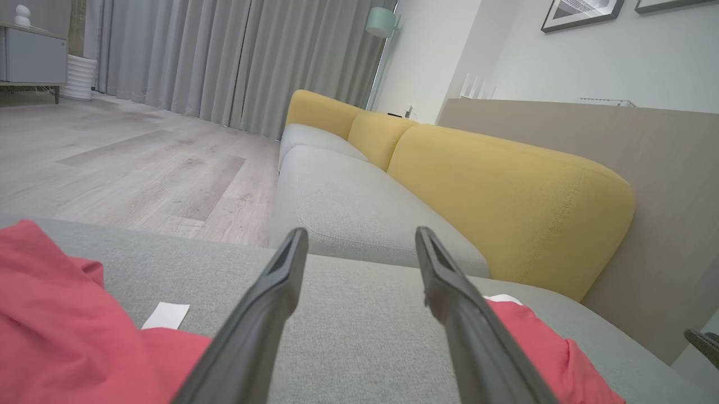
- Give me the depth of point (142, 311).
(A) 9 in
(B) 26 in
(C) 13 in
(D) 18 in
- A
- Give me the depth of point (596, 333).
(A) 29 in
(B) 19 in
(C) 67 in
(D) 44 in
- B
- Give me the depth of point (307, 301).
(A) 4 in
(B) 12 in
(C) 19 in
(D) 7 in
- B
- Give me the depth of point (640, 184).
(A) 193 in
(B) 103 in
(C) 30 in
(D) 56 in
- C
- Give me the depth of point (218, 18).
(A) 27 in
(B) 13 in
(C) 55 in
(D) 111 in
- D
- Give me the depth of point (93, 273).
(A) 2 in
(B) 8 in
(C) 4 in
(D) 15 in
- B
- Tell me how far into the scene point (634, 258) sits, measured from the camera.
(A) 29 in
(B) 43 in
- A
